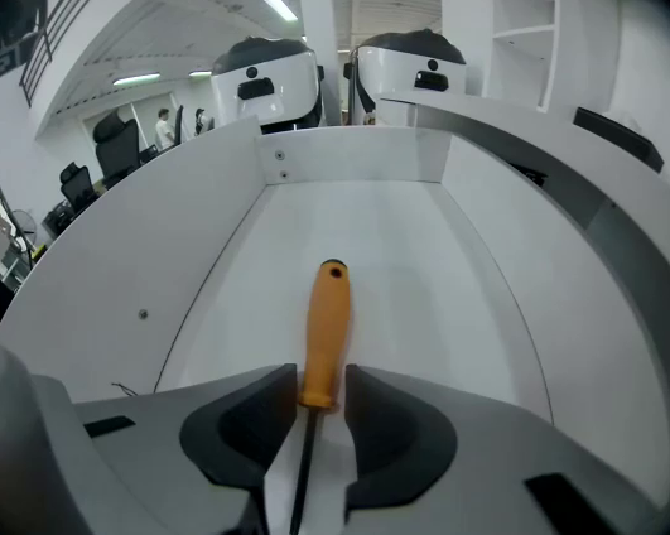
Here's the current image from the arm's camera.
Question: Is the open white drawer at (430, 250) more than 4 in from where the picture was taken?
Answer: yes

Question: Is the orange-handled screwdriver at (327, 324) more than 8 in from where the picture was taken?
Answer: no

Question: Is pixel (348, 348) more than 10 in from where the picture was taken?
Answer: no

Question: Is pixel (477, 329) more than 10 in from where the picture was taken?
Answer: no

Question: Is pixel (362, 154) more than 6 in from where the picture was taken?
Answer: yes

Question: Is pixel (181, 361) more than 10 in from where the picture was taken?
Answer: no

